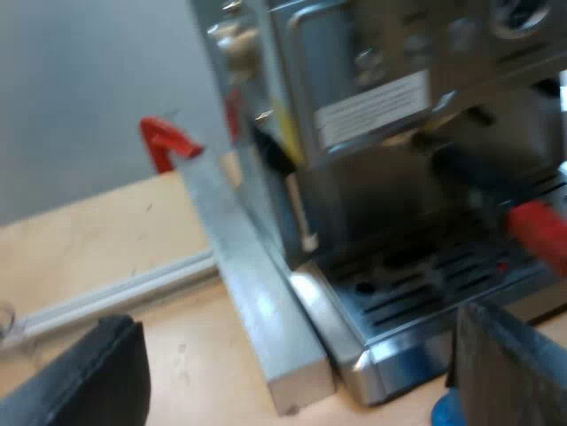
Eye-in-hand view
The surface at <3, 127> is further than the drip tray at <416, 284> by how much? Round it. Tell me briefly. The surface at <3, 127> is farther by 0.61 m.
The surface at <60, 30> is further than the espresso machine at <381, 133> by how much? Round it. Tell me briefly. The surface at <60, 30> is farther by 0.69 m.
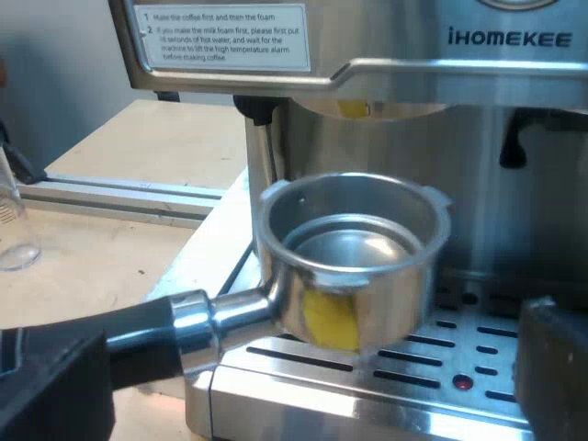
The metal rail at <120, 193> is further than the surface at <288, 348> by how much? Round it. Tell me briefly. The metal rail at <120, 193> is farther by 0.22 m.
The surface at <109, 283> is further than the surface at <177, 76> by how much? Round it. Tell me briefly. The surface at <109, 283> is farther by 0.26 m.
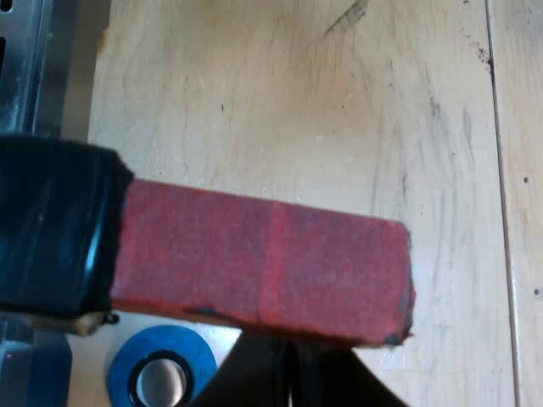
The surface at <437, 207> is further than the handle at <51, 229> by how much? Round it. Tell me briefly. The surface at <437, 207> is farther by 0.24 m.
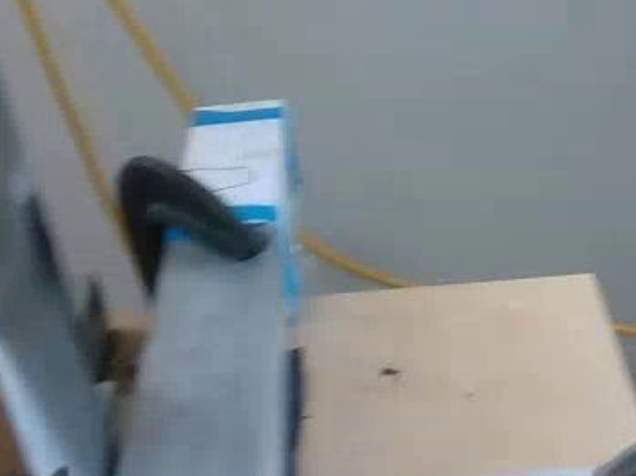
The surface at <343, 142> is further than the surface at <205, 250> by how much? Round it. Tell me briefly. The surface at <343, 142> is farther by 0.50 m.
